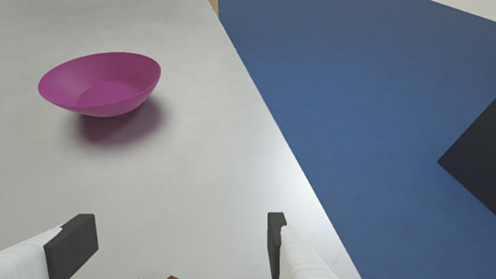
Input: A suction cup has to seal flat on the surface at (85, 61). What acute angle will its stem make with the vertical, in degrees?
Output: 61 degrees
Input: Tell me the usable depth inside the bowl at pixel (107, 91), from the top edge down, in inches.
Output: 1 inch
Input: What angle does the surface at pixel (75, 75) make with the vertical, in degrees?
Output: 39 degrees
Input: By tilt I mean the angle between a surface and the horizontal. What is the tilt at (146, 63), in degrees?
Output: 58 degrees
